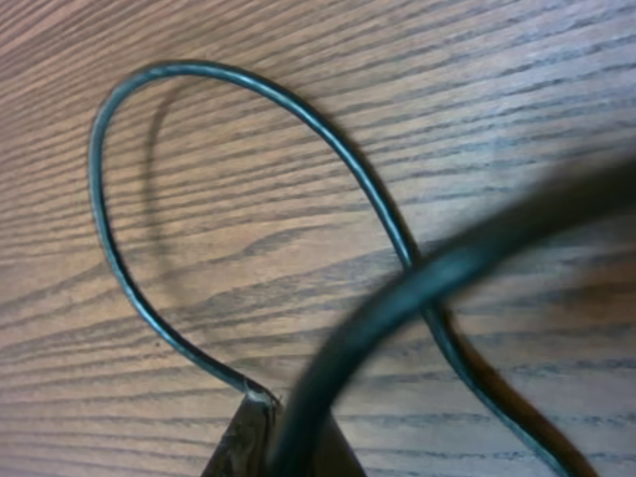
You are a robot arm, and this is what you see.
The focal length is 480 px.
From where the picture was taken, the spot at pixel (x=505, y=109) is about 11.2 cm away.
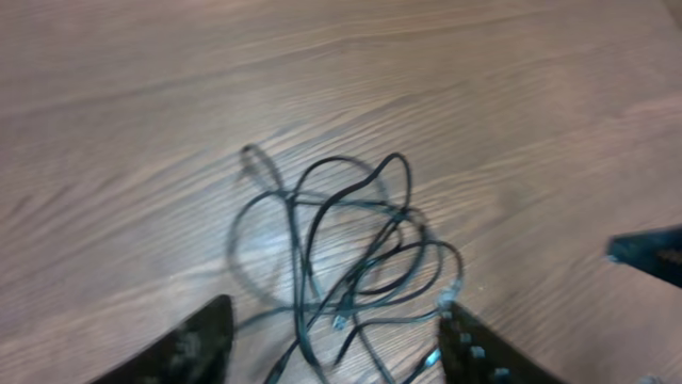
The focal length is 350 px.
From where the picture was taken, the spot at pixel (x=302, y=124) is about 41.7 cm away.
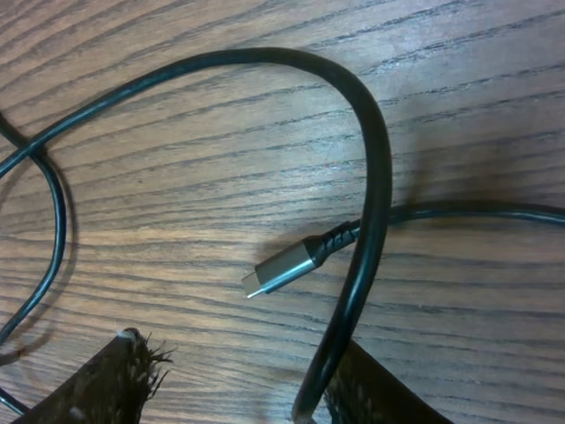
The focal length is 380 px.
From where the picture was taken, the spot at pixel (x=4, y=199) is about 18.2 cm away.
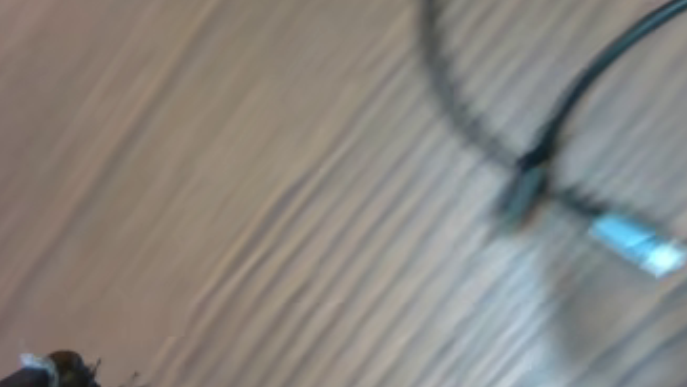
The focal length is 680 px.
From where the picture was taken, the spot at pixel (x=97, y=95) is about 34.3 cm away.
